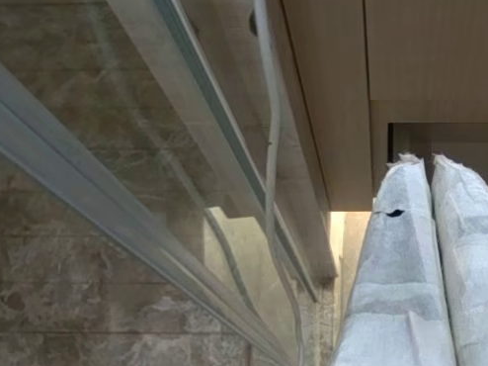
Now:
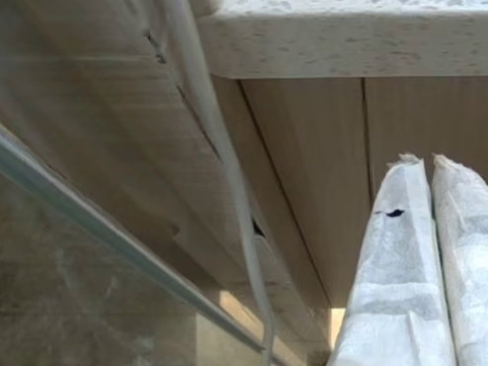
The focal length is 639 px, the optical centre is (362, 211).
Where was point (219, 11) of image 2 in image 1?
out of view
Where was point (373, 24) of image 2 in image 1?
out of view
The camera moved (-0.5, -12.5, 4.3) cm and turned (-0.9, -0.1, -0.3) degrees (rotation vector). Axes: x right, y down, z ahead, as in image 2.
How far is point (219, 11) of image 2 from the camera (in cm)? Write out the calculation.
In image 1: out of view, so can't triangulate
Depth by eye ≈ 21.2 cm
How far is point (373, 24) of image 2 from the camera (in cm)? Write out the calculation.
In image 1: out of view, so can't triangulate
Depth by eye ≈ 21.5 cm
